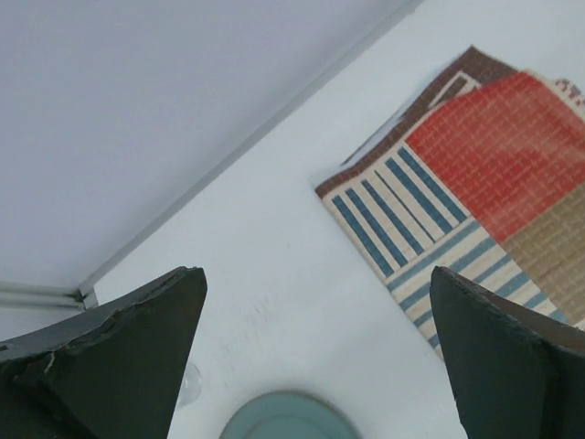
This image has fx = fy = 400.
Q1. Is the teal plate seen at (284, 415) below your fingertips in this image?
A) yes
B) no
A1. A

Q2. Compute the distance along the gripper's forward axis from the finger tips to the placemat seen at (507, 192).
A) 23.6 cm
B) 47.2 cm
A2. A

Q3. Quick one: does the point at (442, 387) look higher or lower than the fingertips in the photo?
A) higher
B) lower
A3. B

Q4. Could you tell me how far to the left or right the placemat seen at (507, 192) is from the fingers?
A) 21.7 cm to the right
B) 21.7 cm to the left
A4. A

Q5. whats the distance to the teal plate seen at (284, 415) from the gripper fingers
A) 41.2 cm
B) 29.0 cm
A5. A

